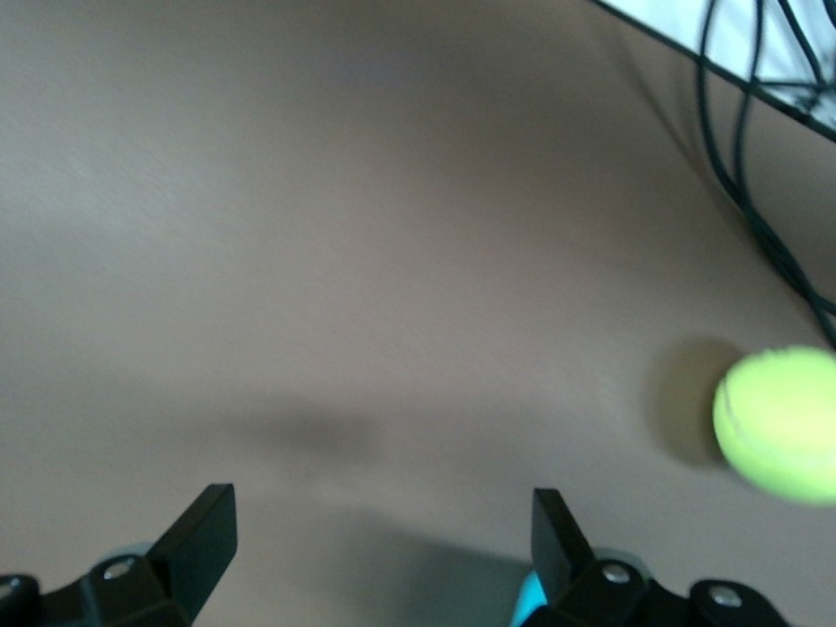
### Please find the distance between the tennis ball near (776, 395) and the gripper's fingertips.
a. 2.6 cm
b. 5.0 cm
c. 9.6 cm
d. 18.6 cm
d. 18.6 cm

